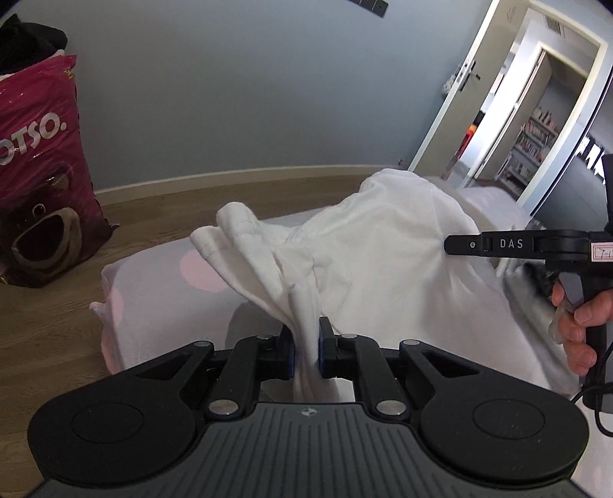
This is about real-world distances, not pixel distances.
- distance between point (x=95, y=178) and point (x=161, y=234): 37.3 cm
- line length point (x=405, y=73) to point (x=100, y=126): 150.7 cm
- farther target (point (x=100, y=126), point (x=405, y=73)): point (x=405, y=73)
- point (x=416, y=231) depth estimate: 21.8 cm
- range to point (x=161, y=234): 96.8 cm
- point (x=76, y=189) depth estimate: 62.7 cm
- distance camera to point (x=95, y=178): 85.2 cm
